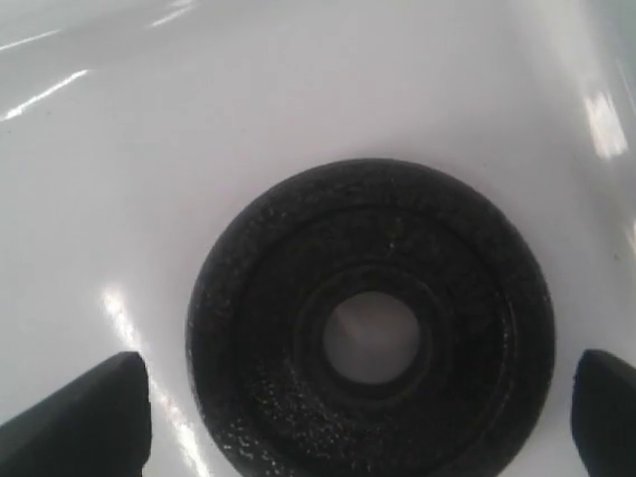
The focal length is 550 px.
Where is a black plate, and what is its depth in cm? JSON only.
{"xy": [371, 341], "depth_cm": 15.0}
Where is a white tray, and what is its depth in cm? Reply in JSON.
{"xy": [224, 134], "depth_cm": 16.1}
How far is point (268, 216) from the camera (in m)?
0.141
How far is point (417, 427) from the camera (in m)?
0.144
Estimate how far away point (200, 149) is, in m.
0.161
